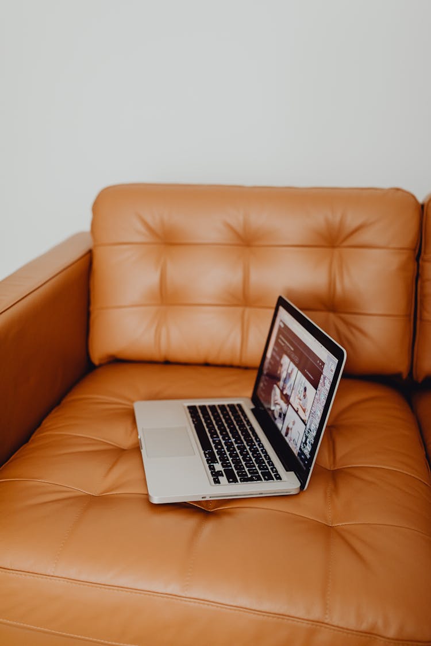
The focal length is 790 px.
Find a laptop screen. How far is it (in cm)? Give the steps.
Location: (299, 382)
Edges: (292, 305), (305, 475)
Apparent size = sqrt((305 - 292)^2 + (475 - 305)^2) = 170 px
Physical size ≈ 26.7 cm
Depth = focal length * physical size / apparent size = 790 * 26.7 / 170 = 124.1 cm
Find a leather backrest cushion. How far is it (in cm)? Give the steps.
Location: (244, 269)
Edges: (92, 274), (415, 269)
Apparent size = sqrt((415 - 92)^2 + (274 - 269)^2) = 323 px
Physical size ≈ 61.2 cm
Depth = focal length * physical size / apparent size = 790 * 61.2 / 323 = 149.7 cm
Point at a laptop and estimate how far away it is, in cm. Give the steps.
Location: (246, 424)
Edges: (149, 497), (343, 350)
Apparent size = sqrt((343 - 149)^2 + (497 - 350)^2) = 243 px
Physical size ≈ 38.1 cm
Depth = focal length * physical size / apparent size = 790 * 38.1 / 243 = 123.9 cm
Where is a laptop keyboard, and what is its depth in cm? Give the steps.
Location: (231, 445)
Edges: (199, 406), (261, 481)
Apparent size = sqrt((261 - 199)^2 + (481 - 406)^2) = 97 px
Physical size ≈ 15.4 cm
Depth = focal length * physical size / apparent size = 790 * 15.4 / 97 = 125.4 cm
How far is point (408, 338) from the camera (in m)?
1.478
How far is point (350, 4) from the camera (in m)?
1.570
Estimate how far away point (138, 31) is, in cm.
164.8
